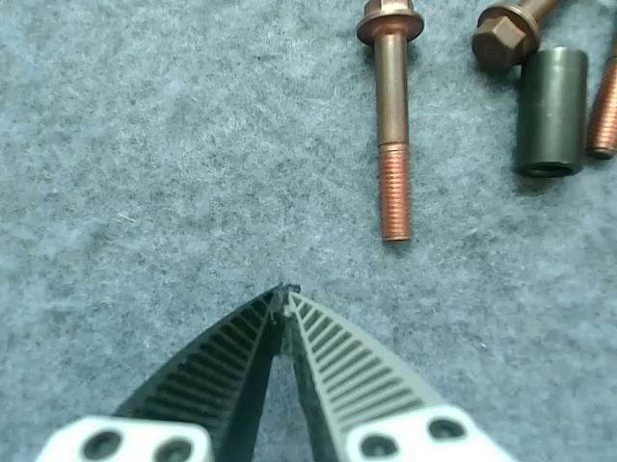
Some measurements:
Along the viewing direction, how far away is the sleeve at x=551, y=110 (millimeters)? The depth is 123 mm.
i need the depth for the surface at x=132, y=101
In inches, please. It's roughly 5.8 in from the lens.
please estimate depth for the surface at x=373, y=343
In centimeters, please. 10.0 cm or so.
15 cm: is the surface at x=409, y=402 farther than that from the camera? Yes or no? No
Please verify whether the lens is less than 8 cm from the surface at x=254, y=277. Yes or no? No
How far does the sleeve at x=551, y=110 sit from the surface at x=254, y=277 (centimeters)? approx 10.1 cm
